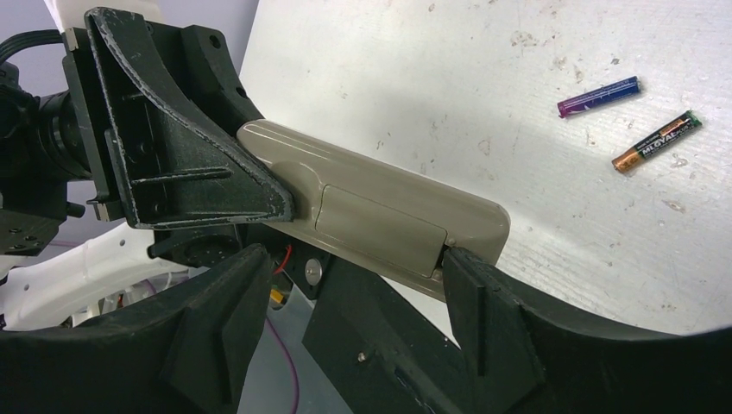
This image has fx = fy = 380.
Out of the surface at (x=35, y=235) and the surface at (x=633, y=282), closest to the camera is the surface at (x=633, y=282).
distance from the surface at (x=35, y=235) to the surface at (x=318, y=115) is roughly 28.8cm
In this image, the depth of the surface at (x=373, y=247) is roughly 15.7cm.
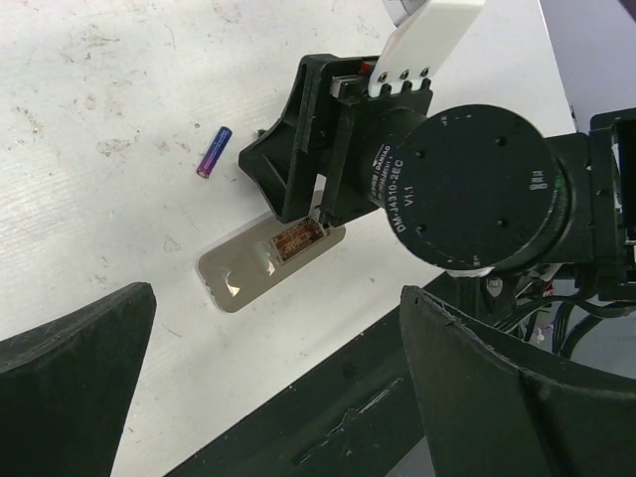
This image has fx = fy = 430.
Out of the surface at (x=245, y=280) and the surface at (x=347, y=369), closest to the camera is the surface at (x=245, y=280).
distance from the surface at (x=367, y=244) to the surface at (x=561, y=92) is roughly 44.6cm
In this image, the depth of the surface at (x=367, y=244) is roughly 41.7cm.
